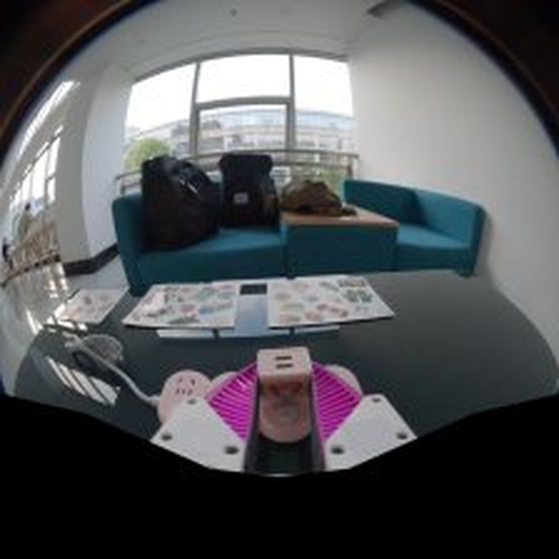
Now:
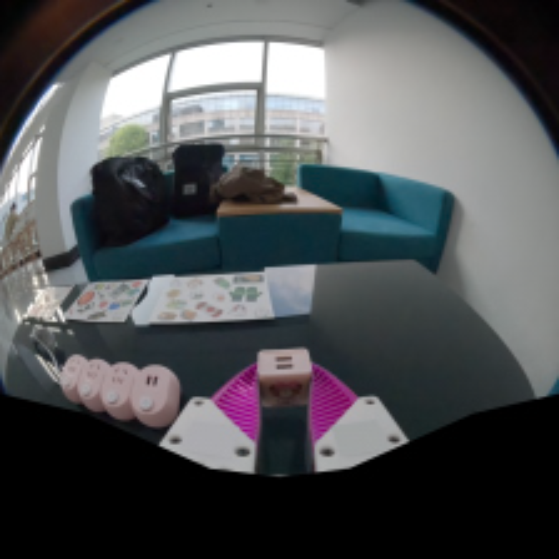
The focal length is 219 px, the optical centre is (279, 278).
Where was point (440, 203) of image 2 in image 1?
[473, 217]
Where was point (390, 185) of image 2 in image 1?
[426, 200]
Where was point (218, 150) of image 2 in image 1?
[267, 161]
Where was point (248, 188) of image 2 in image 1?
[312, 199]
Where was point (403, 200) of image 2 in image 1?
[438, 215]
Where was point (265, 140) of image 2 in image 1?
[297, 156]
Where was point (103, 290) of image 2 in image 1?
[180, 293]
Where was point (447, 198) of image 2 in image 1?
[479, 212]
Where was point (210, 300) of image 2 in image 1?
[327, 302]
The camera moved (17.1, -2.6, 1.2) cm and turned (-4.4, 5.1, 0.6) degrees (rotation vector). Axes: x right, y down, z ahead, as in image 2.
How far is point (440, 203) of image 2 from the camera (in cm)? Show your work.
Match in image 1: (473, 217)
Lens distortion: too large to triangulate
Depth ~ 84.2 cm
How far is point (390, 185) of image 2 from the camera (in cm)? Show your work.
Match in image 1: (426, 200)
Lens distortion: too large to triangulate
Depth ~ 123.3 cm
